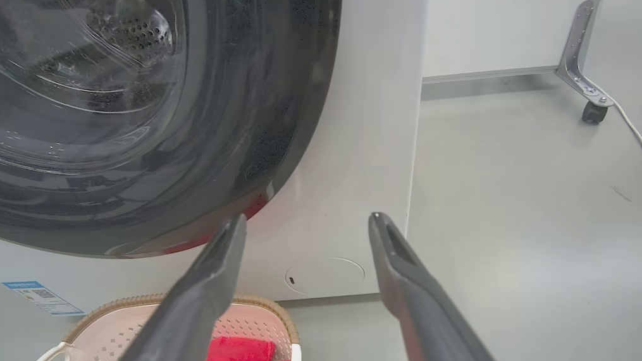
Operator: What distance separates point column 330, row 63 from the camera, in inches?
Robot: 8.5
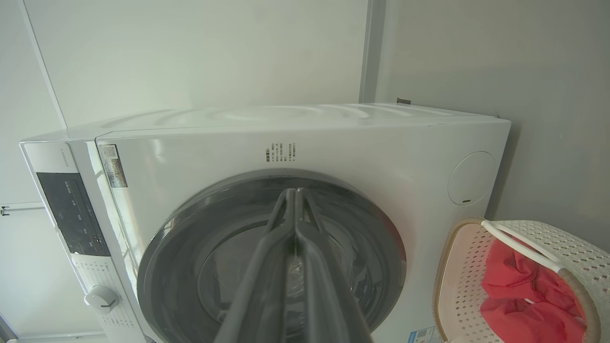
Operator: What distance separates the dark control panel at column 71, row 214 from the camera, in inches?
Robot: 16.6
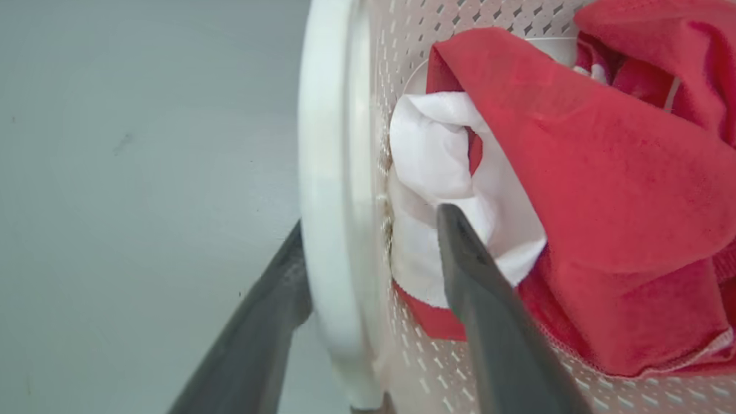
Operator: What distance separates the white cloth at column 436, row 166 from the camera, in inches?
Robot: 6.9
